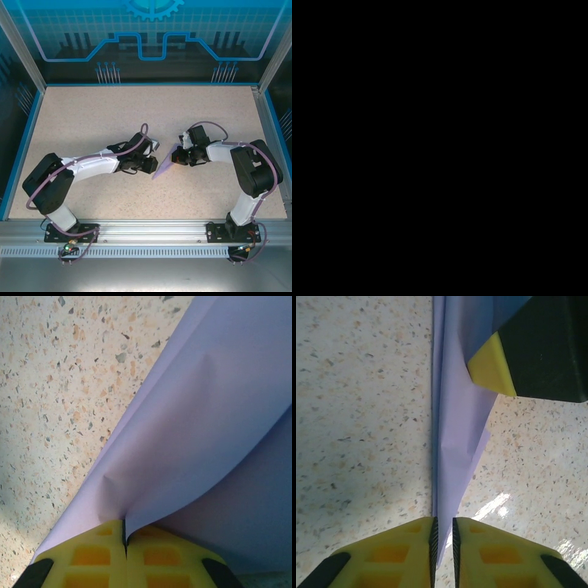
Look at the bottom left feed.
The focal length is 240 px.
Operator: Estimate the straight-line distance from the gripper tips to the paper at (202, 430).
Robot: 0.050 m
